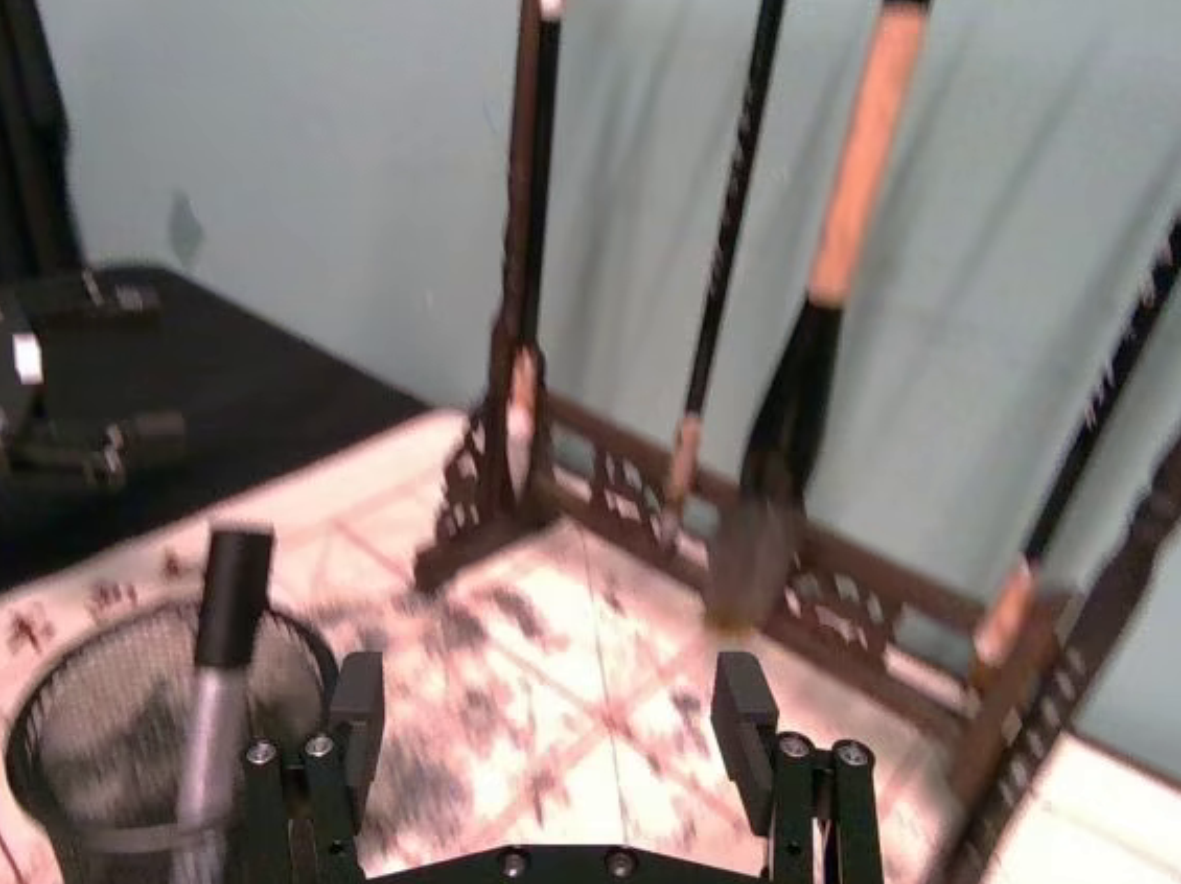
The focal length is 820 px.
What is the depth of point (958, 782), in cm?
28.7
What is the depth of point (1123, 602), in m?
0.236
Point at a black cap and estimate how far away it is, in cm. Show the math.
Position in the image: (239, 552)
Edge pixels: (225, 667), (243, 530)
Apparent size = sqrt((243 - 225)**2 + (667 - 530)**2) = 138 px
Real size ~ 4.1 cm
Depth = focal length * real size / apparent size = 820 * 4.1 / 138 = 24.4 cm
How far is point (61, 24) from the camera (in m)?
0.802
